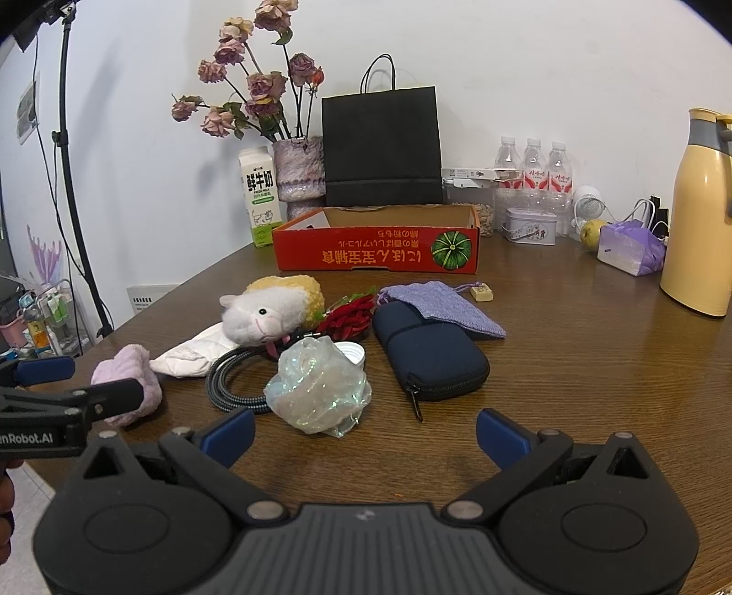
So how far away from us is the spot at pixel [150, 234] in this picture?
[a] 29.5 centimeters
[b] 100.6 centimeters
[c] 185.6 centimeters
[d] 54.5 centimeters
[b]
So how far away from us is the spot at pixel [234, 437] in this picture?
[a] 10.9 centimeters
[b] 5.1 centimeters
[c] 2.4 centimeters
[a]
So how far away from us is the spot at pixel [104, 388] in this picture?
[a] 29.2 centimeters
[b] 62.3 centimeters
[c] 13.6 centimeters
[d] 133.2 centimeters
[c]
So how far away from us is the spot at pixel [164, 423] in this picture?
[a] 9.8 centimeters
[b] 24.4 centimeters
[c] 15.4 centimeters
[b]
